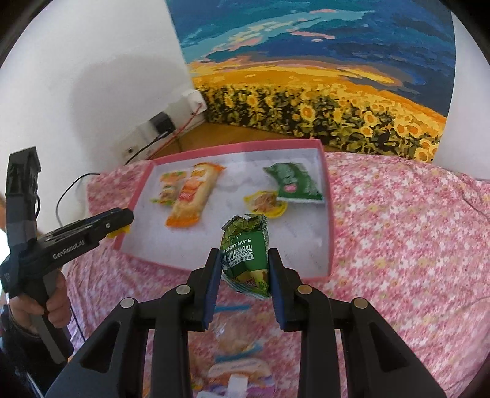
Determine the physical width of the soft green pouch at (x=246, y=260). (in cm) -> 2.8 cm
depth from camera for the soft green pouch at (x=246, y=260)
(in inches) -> 4.1 in
